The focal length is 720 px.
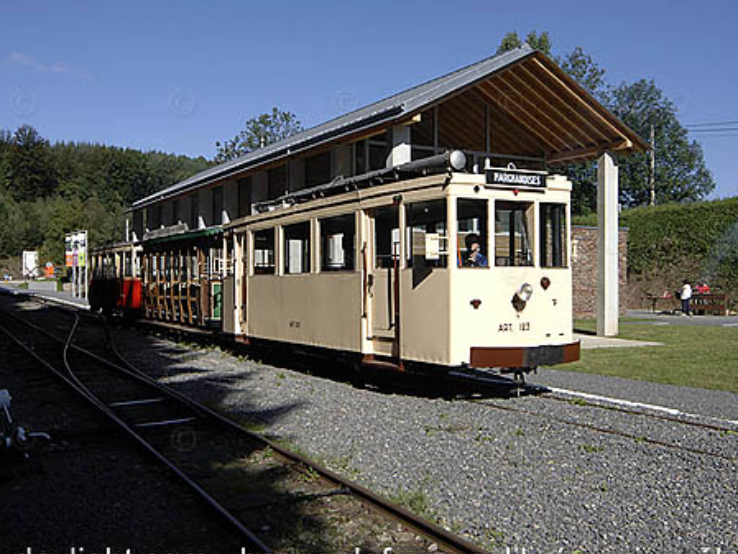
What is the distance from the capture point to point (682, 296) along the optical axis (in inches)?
1167

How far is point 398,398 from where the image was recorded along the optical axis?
1025cm

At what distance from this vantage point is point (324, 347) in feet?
38.3

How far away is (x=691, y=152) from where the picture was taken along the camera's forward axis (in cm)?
5932

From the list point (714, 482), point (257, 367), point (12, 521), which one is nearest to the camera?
point (12, 521)

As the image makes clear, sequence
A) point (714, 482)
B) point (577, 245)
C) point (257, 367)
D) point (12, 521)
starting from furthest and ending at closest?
1. point (577, 245)
2. point (257, 367)
3. point (714, 482)
4. point (12, 521)

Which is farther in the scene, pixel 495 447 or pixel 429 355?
pixel 429 355

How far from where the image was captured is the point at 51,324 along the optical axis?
81.9 ft

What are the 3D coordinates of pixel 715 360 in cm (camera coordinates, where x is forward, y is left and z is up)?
(1431, -680, -164)

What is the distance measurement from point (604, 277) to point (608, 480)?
1317 cm

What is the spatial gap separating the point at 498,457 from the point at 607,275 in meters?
12.8

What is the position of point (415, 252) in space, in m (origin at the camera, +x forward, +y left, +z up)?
(9.80, -0.63, 0.34)

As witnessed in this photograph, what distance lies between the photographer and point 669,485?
20.0 feet

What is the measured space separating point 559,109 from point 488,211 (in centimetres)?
757

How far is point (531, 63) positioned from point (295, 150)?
5371mm

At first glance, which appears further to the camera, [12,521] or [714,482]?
[714,482]

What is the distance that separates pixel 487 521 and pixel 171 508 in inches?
92.6

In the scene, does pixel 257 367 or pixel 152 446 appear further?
pixel 257 367

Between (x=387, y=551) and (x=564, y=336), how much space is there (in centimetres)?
613

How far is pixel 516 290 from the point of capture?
379 inches

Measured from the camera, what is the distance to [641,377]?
12357 mm

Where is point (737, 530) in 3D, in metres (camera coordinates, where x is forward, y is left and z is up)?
(5.11, -2.57, -1.77)

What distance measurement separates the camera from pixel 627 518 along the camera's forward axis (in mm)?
5300
